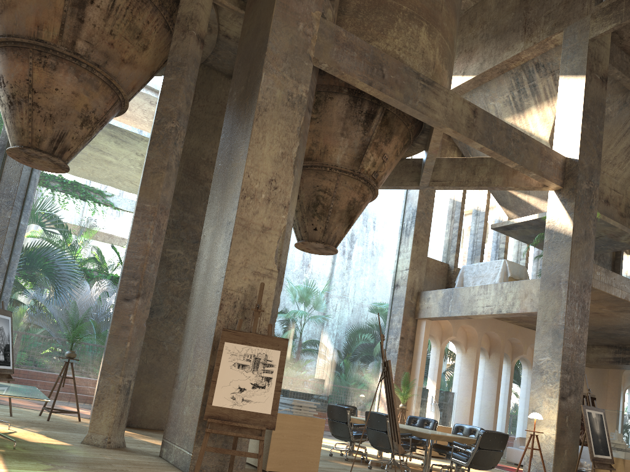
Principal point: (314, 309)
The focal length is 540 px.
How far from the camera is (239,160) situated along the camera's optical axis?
6286mm

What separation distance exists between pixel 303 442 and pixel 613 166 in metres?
12.1

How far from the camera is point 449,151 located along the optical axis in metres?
15.2

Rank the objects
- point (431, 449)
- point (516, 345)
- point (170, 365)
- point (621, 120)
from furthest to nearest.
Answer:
point (516, 345), point (621, 120), point (170, 365), point (431, 449)

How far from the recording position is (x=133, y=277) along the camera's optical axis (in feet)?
22.4

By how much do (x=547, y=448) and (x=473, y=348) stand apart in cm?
538

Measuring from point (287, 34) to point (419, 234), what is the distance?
28.2ft

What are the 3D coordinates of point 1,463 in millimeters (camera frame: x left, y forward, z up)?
(2757, 4756, -1362)

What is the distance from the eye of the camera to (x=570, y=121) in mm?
10788

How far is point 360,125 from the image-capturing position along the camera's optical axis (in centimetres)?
919

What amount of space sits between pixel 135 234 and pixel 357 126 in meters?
4.33

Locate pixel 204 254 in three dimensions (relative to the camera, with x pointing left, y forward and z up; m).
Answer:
(1.36, 6.64, 0.67)

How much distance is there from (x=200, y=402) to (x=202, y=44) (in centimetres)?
507

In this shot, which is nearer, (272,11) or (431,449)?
(272,11)

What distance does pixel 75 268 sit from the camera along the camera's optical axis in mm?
37850

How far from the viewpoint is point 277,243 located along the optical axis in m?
6.23

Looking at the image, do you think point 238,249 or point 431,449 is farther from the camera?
point 431,449

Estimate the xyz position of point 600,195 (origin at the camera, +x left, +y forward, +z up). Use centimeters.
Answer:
(-740, 1404, 294)

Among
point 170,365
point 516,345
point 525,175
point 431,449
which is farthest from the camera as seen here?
point 516,345

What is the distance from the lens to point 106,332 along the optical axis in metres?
40.8

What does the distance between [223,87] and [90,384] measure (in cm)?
3001

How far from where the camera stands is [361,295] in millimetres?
55498

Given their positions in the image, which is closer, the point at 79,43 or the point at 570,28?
the point at 79,43
